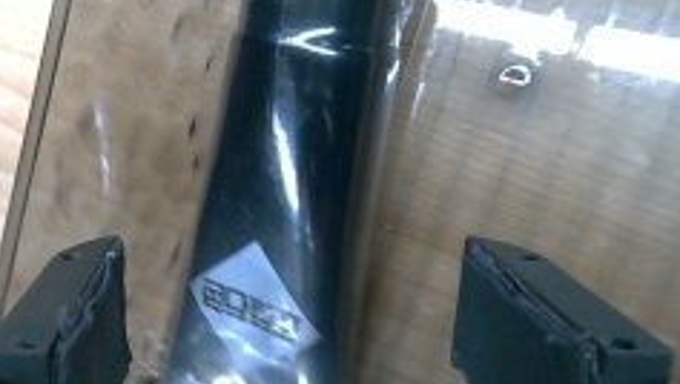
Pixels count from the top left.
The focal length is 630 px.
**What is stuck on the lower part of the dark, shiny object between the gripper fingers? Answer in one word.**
Label

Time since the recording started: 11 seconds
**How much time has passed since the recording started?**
11 seconds have passed since the recording started.

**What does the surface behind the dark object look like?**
Brown, wood-like surface seen through clear plastic

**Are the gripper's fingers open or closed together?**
The gripper's fingers are open, with a wide gap between them.

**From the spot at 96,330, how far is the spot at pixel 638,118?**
~13.2 cm

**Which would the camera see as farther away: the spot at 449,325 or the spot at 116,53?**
It's the spot at 116,53.

